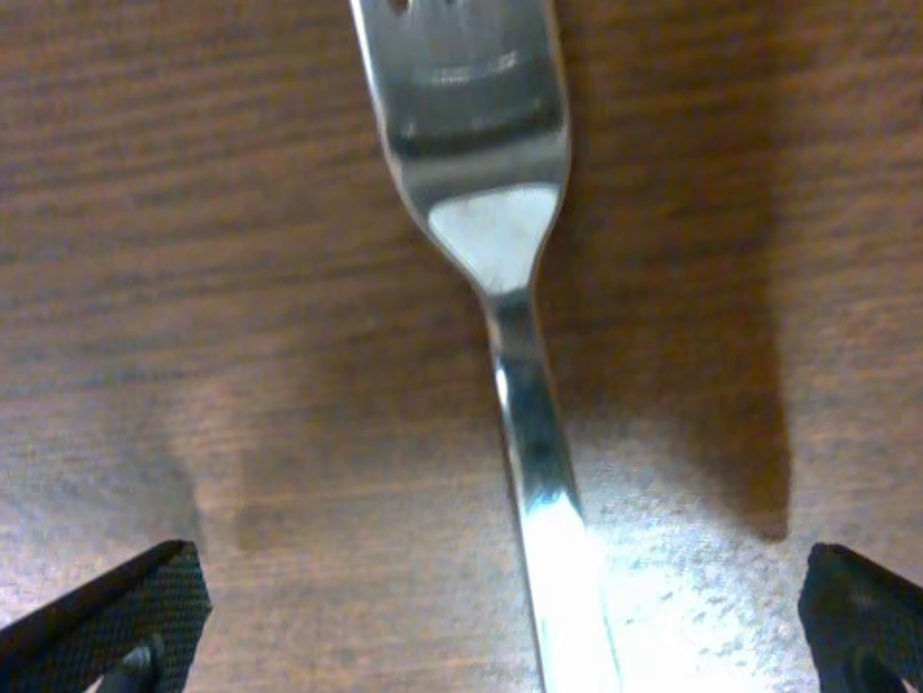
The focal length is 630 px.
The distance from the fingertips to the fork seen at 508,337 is 1.4 inches.
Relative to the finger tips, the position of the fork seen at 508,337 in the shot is higher.
